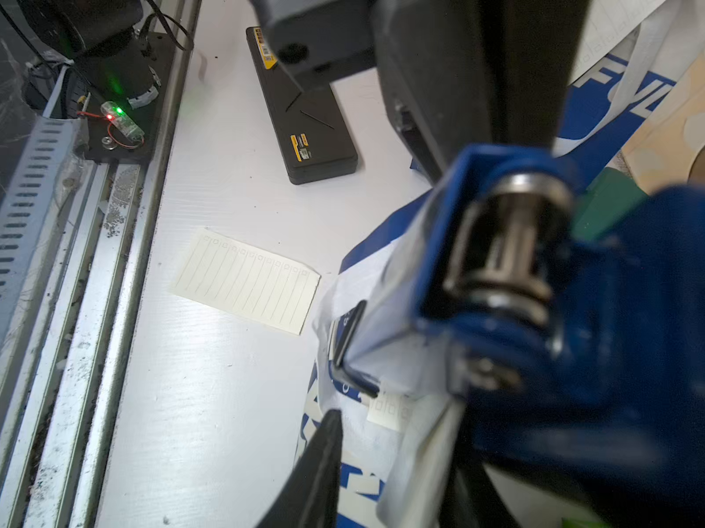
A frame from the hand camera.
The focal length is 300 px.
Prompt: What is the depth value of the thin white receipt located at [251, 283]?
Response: Its depth is about 323 mm.

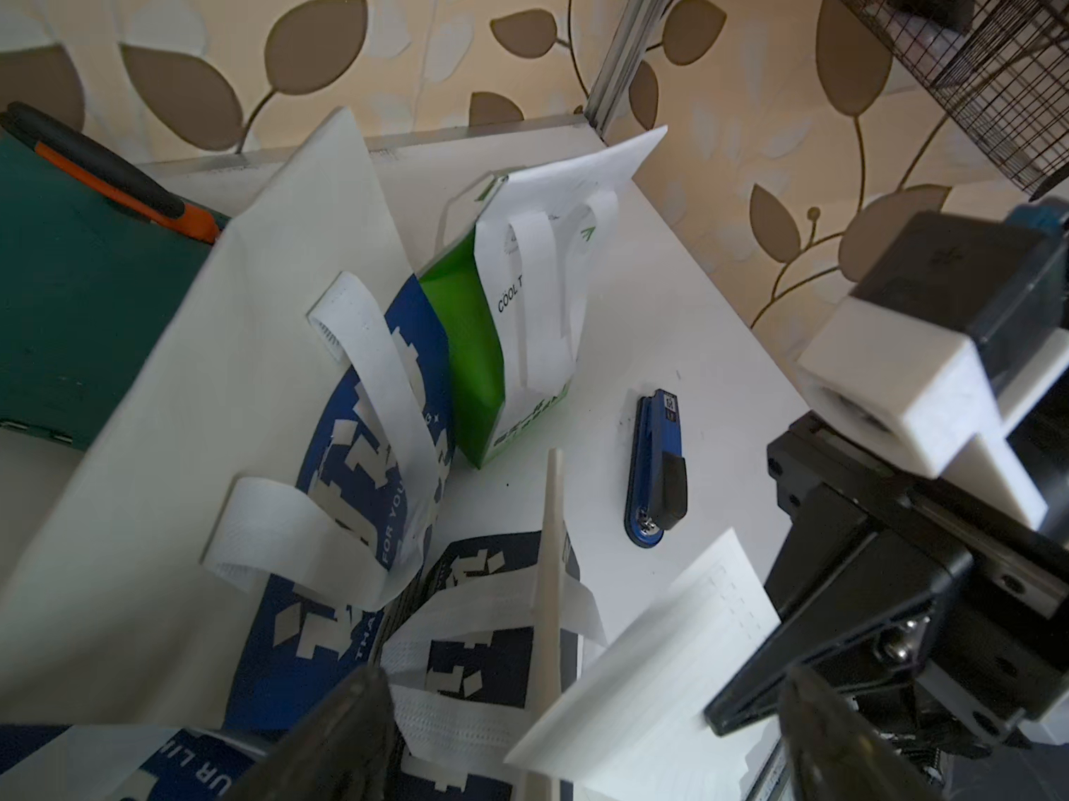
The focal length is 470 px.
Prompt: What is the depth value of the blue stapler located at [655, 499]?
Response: Its depth is about 434 mm.

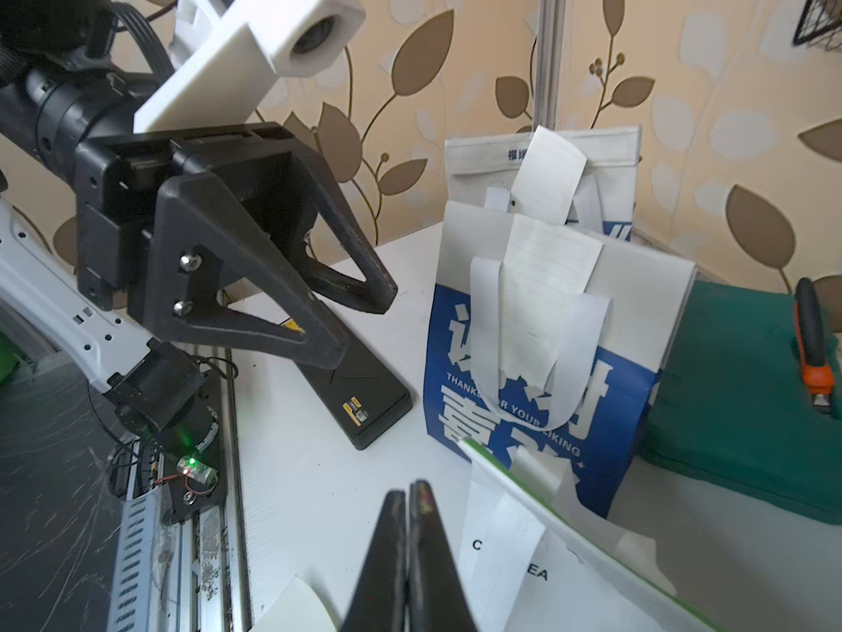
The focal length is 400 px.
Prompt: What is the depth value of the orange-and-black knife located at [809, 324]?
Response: Its depth is about 404 mm.

